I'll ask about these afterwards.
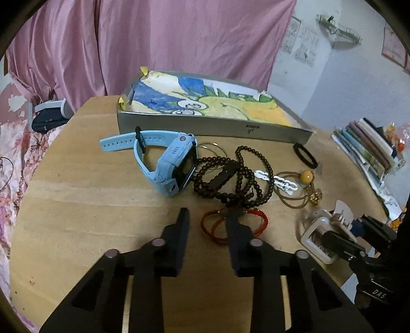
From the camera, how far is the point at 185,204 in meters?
Roughly 0.139 m from the viewpoint.

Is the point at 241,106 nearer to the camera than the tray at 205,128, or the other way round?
The tray at 205,128, it seems.

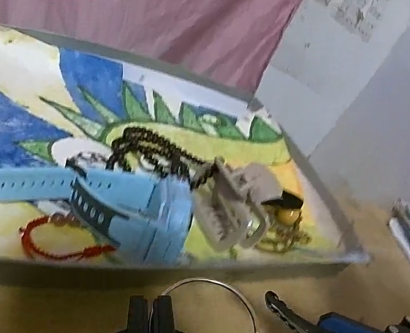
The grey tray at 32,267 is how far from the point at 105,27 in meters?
Somewhere around 0.695 m.

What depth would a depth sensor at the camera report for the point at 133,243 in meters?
0.161 m, roughly.

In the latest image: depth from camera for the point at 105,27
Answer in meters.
About 0.697 m from the camera.

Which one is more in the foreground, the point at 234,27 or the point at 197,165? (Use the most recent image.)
Closer: the point at 197,165

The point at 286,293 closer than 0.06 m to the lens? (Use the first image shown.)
no

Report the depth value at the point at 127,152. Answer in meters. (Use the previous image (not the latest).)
It's about 0.166 m away.

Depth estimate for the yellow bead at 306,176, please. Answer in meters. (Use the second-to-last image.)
Maybe 0.177 m.

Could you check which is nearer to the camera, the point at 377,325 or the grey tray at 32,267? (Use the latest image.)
The grey tray at 32,267 is in front.

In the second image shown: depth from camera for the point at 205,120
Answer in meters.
The depth is 0.377 m.

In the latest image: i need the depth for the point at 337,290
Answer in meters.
I'd say 0.282 m.

